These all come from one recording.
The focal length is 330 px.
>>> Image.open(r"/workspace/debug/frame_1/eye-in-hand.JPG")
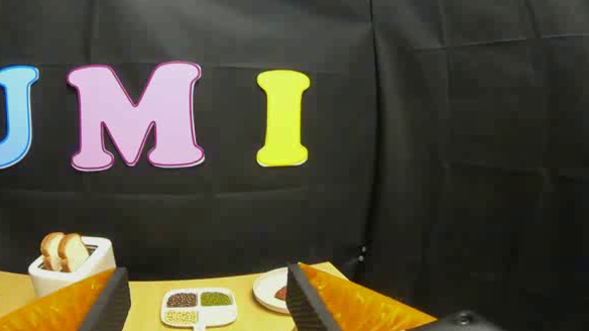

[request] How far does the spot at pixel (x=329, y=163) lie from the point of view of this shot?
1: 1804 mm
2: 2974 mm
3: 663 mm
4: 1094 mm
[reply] 4
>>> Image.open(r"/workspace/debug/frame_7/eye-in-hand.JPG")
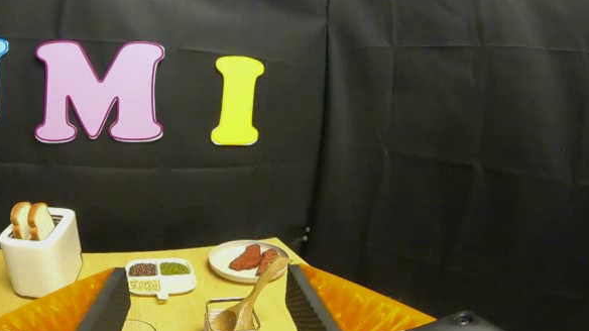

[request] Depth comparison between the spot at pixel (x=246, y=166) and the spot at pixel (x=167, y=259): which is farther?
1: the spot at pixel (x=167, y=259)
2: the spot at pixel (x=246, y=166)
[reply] 2
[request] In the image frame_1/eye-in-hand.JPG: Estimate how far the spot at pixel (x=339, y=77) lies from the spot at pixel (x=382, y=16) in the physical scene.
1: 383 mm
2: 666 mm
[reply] 1
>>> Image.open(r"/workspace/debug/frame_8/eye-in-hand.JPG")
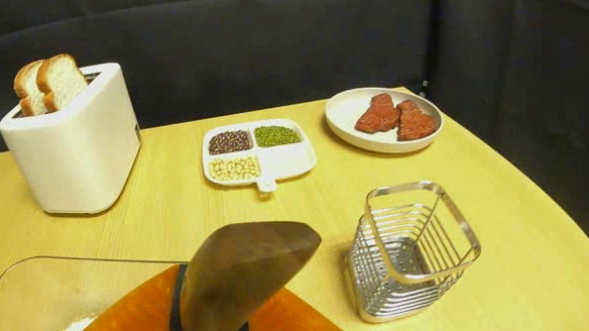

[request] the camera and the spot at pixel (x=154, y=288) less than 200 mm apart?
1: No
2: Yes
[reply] 2
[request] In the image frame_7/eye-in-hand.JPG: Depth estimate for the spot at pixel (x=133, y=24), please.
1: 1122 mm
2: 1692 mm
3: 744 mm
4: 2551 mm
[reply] 3
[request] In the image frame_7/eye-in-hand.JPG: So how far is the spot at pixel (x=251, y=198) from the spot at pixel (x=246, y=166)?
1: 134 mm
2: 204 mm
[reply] 1
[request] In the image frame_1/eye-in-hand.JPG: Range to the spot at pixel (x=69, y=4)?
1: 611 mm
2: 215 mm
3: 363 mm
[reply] 1
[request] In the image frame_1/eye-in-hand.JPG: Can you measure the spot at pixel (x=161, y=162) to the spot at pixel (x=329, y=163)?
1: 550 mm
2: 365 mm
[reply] 1
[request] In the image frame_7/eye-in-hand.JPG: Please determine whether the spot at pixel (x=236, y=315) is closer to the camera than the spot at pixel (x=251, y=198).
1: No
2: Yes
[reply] 2
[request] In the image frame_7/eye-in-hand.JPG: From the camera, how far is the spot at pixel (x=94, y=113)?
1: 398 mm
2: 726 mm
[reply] 2
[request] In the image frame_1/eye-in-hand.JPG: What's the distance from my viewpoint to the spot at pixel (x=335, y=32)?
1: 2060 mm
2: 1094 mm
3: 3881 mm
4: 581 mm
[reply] 2
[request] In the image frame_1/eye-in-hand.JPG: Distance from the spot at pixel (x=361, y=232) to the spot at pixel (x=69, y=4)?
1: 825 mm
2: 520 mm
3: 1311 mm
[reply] 3
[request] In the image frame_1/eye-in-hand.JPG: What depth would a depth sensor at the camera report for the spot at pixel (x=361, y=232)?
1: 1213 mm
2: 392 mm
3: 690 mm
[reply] 1
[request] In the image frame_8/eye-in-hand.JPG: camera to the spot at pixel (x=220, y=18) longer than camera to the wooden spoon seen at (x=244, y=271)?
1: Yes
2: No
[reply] 1
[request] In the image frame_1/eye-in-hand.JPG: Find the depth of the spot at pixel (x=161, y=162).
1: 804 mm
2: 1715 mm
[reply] 1
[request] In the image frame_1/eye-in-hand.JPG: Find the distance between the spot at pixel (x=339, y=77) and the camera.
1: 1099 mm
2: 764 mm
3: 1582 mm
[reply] 1
